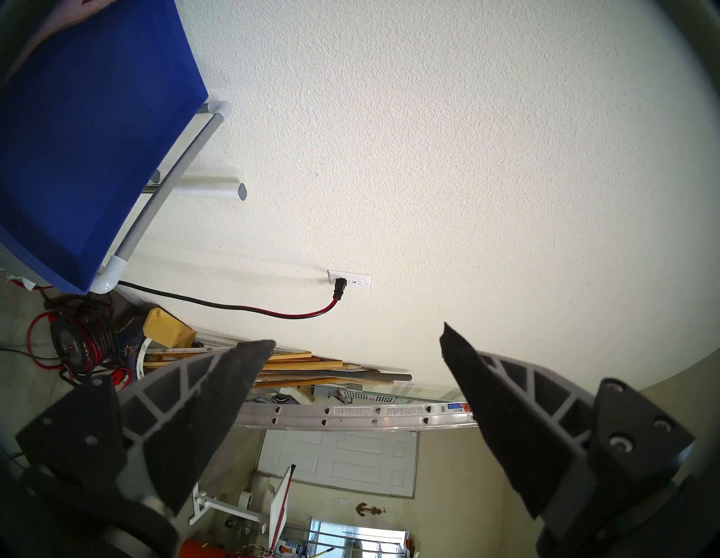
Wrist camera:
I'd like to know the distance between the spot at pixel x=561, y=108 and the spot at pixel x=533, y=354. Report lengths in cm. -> approximately 97.1 cm
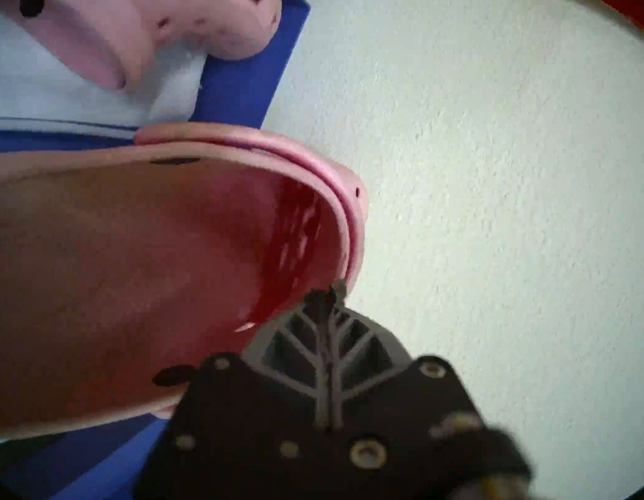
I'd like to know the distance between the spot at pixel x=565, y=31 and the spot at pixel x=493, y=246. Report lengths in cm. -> approximately 18.5 cm
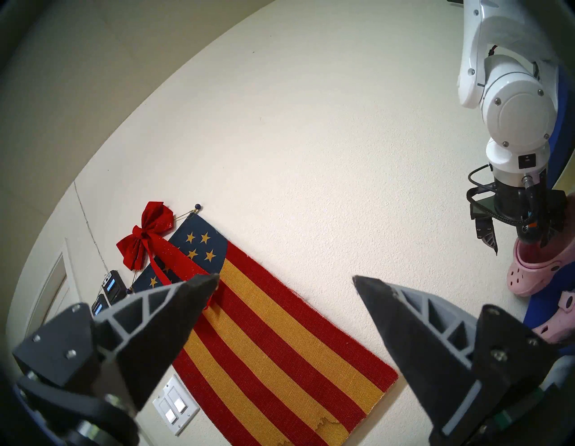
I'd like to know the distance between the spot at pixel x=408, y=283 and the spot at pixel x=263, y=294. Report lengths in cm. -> approximately 32.5 cm
